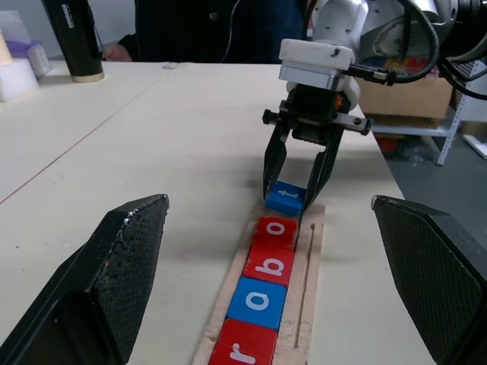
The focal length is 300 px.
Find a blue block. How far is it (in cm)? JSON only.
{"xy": [257, 300], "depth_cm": 19.1}
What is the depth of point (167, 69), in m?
0.713
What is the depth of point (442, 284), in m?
0.068
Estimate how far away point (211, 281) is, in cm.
21.7
